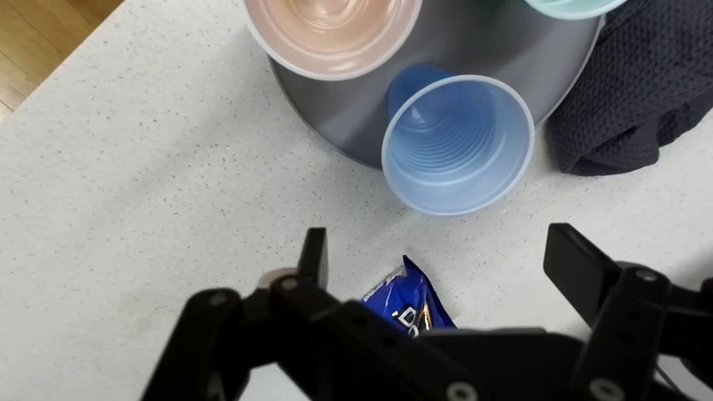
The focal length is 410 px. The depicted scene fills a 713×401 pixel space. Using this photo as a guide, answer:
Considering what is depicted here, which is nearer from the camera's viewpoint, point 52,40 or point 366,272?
point 366,272

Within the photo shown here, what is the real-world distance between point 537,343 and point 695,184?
1.475 ft

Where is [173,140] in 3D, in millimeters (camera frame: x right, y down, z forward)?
(-161, -48, 350)

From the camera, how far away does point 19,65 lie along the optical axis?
1100 mm

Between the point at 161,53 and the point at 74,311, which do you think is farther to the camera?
the point at 74,311

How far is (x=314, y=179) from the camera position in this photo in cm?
37.9

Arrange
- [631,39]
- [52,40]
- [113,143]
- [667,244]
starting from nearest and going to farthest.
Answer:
[631,39] < [113,143] < [667,244] < [52,40]

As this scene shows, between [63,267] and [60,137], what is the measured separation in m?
0.14

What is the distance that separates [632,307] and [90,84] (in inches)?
14.90

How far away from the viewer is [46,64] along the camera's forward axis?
1.10 meters

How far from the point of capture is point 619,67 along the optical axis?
311 mm

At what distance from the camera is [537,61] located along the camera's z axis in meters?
0.34

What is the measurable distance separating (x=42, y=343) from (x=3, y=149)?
22.4 centimetres

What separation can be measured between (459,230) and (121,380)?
1.387 feet

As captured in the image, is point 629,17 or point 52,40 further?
point 52,40

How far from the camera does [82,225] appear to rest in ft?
1.24

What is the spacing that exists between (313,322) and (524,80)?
32.1 centimetres

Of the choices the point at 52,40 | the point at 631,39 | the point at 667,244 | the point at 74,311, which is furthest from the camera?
the point at 52,40

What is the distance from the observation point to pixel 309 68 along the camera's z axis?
22.2 centimetres

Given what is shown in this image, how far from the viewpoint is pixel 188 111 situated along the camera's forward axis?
340 mm

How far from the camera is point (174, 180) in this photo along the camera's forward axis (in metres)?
0.37

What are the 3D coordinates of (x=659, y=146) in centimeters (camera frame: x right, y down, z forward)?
(27.3, -4.5, 37.2)

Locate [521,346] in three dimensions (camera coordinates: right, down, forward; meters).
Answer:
(0.035, 0.033, 0.088)
